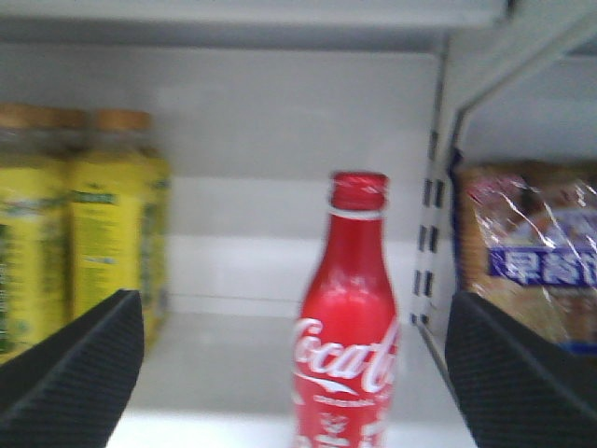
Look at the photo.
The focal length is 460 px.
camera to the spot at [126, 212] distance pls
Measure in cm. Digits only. 36.5
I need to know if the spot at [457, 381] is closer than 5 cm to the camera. No.
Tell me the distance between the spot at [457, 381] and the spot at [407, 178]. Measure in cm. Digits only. 37.2
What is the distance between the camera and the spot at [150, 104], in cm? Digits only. 46.0
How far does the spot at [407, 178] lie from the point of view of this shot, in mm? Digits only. 470
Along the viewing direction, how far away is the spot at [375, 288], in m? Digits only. 0.222
